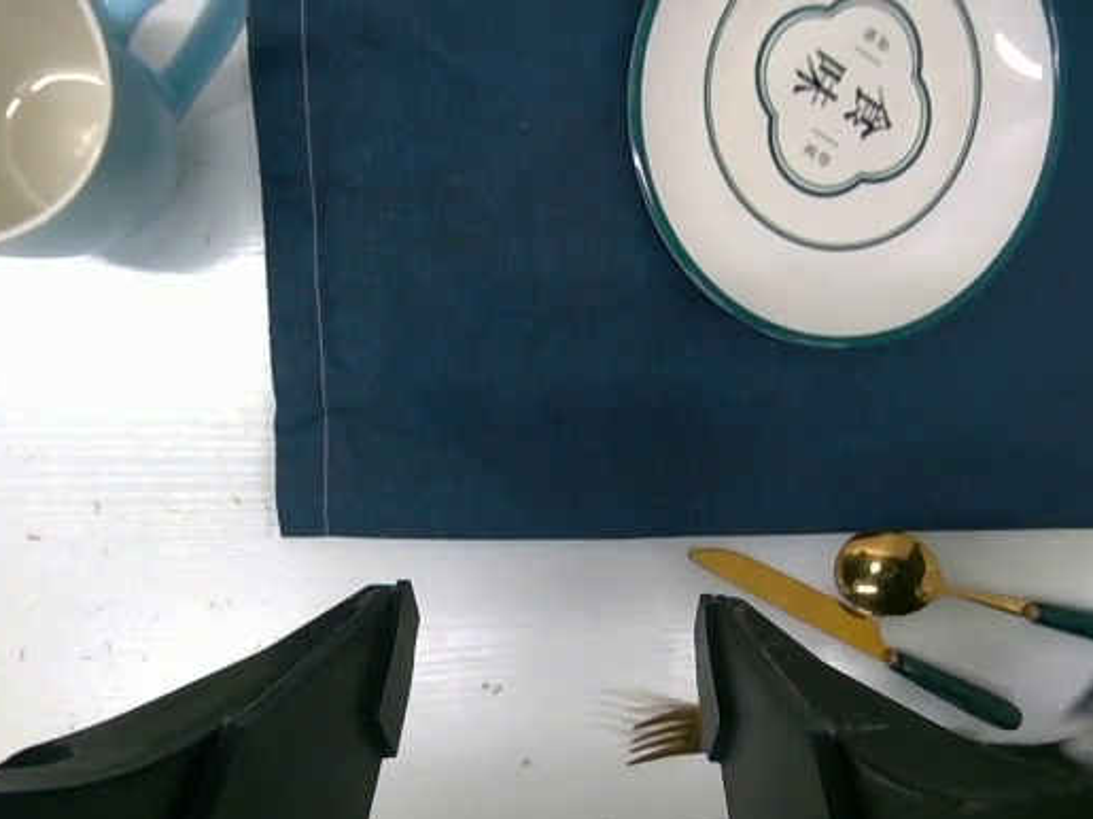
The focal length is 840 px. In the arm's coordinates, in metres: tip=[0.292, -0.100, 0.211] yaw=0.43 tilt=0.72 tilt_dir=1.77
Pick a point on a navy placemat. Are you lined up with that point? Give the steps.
Navy placemat: at (501, 366)
Spot straight below the gripper: (474, 466)
Error right in the image ≈ 0.012 m
Error up in the image ≈ 0.041 m
Image right, in the arm's axes = (cos(yaw), sin(yaw)) = (cos(0.43), sin(0.43)) = (0.909, 0.417)
Image up, in the arm's axes = (-sin(yaw), cos(yaw)) = (-0.417, 0.909)
Move = error right × image right + error up × image up = 0.012 × (0.909, 0.417) + 0.041 × (-0.417, 0.909) = (-0.006, 0.042) m
New position = tip + move = (0.292, -0.100) + (-0.006, 0.042) = (0.286, -0.058) m
Distance to move = √((-0.006)² + 0.042²) = 0.042 m
Lined up (within 0.02 m)? 0.042 ≥ 0.02, so no
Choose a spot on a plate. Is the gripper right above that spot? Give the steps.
Plate: at (845, 158)
Spot straight below the gripper: (474, 466)
Error right in the image ≈ 0.151 m
Error up in the image ≈ 0.125 m
Image right, in the arm's axes = (cos(yaw), sin(yaw)) = (cos(0.43), sin(0.43)) = (0.909, 0.417)
Image up, in the arm's axes = (-sin(yaw), cos(yaw)) = (-0.417, 0.909)
Move = error right × image right + error up × image up = 0.151 × (0.909, 0.417) + 0.125 × (-0.417, 0.909) = (0.085, 0.177) m
New position = tip + move = (0.292, -0.100) + (0.085, 0.177) = (0.377, 0.077) m
Distance to move = √(0.085² + 0.177²) = 0.196 m
Lined up (within 0.02 m)? 0.196 ≥ 0.02, so no
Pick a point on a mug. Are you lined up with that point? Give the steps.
Mug: at (39, 128)
Spot straight below the gripper: (474, 466)
Error right in the image ≈ -0.147 m
Error up in the image ≈ 0.120 m
Image right, in the arm's axes = (cos(yaw), sin(yaw)) = (cos(0.43), sin(0.43)) = (0.909, 0.417)
Image up, in the arm's axes = (-sin(yaw), cos(yaw)) = (-0.417, 0.909)
Move = error right × image right + error up × image up = -0.147 × (0.909, 0.417) + 0.120 × (-0.417, 0.909) = (-0.184, 0.048) m
New position = tip + move = (0.292, -0.100) + (-0.184, 0.048) = (0.108, -0.052) m
Distance to move = √((-0.184)² + 0.048²) = 0.190 m
Lined up (within 0.02 m)? 0.190 ≥ 0.02, so no
